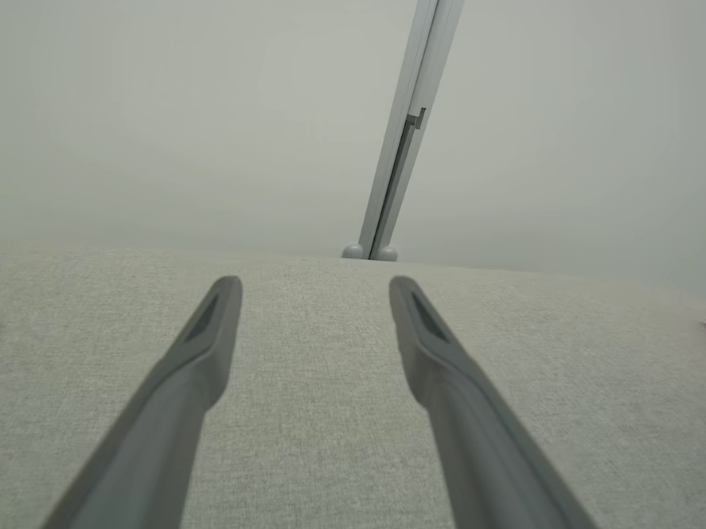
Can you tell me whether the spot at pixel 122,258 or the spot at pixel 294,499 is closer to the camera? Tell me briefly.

It's the spot at pixel 294,499.

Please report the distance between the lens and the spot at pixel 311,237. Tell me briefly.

725 mm from the camera.

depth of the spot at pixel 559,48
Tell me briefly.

Its depth is about 638 mm.

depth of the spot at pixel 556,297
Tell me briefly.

Maybe 456 mm.

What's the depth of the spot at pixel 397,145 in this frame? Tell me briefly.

The depth is 675 mm.

